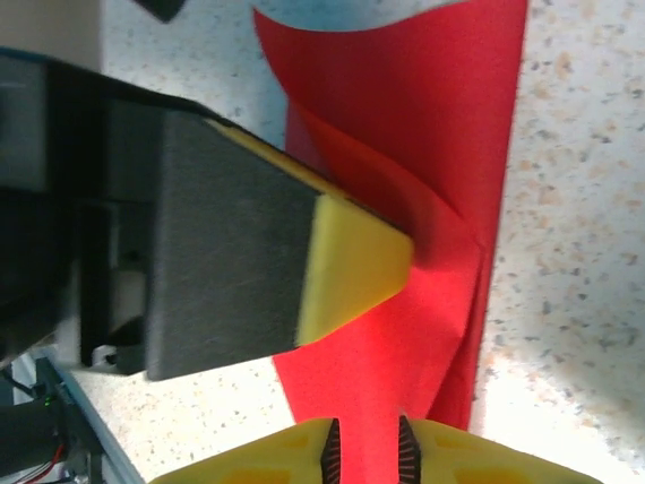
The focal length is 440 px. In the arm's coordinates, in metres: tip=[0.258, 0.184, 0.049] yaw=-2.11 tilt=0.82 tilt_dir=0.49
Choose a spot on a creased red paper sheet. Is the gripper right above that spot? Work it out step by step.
Creased red paper sheet: at (401, 106)
Spot straight below the gripper: (470, 391)
Error right in the picture ≈ -0.023 m
Error up in the picture ≈ 0.082 m
Picture right, in the arm's axes = (cos(yaw), sin(yaw)) = (cos(-2.11), sin(-2.11)) = (-0.513, -0.858)
Picture up, in the arm's axes = (-sin(yaw), cos(yaw)) = (0.858, -0.513)
Move = error right * picture right + error up * picture up = -0.023 * (-0.513, -0.858) + 0.082 * (0.858, -0.513) = (0.082, -0.022) m
Goal = tip + move = (0.258, 0.184) + (0.082, -0.022) = (0.340, 0.162) m
Distance to move = sqrt(0.082^2 + (-0.022)^2) = 0.085 m
Lined up (within 0.02 m)? 0.085 >= 0.02, so no
